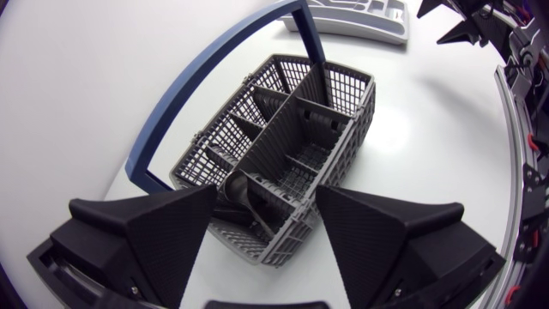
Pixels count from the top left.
**From the camera's point of view, which is nearer: the basket at pixel (283, 154) or the dark utensil at pixel (243, 193)?**
dark utensil

**What depth would a depth sensor at the camera report for the surface at (140, 79)? (Unit: centimetres) Number only.**
46.2

**Need depth of the surface at (367, 159) from the camera. (Unit: centimetres) Number only.**
25.4

